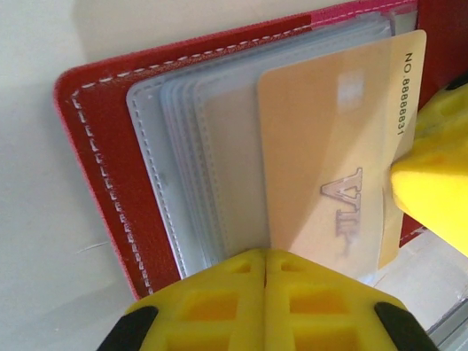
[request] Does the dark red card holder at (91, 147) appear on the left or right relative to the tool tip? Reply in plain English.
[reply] To reach the dark red card holder at (91, 147), the hand has to go left.
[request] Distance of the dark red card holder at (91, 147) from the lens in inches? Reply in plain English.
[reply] The depth of the dark red card holder at (91, 147) is 2.6 inches.
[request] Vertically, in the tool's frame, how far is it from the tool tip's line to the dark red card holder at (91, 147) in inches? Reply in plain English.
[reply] The end-effector-frame vertical offset from the gripper line to the dark red card holder at (91, 147) comes out to 1.7 inches up.
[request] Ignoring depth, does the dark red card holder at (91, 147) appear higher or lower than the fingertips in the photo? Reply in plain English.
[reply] The dark red card holder at (91, 147) is higher in the photo.
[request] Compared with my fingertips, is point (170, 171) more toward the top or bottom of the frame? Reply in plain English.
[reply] Point (170, 171) is nearer the top of the frame than the fingertips.
